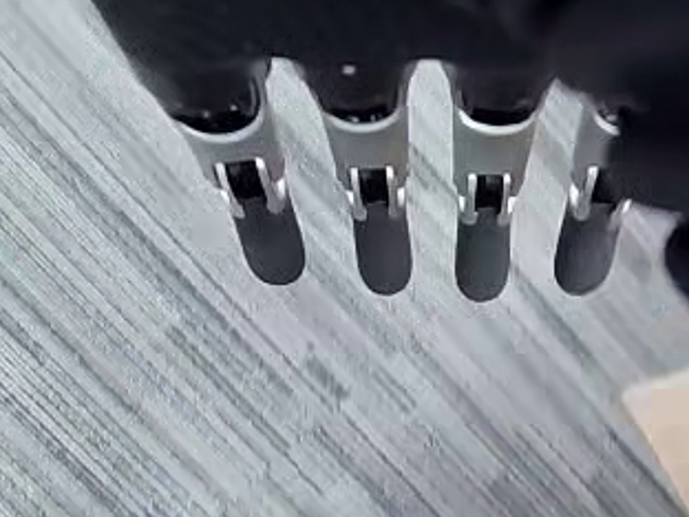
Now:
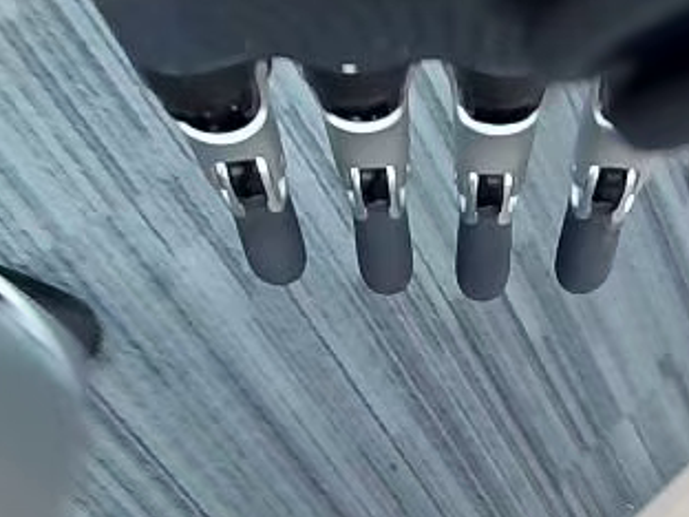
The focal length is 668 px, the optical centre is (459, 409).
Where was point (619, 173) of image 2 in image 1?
on the gripper
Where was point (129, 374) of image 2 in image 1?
out of view
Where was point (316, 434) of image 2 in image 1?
out of view
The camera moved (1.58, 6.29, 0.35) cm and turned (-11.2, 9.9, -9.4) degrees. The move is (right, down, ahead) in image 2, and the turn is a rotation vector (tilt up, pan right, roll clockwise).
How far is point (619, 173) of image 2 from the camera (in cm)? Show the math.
Same point in image 1: it moves with the camera, so can't triangulate
Depth by eye ≈ 12.0 cm
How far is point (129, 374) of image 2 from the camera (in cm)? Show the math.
Same point in image 1: out of view, so can't triangulate
Depth by eye ≈ 55.1 cm
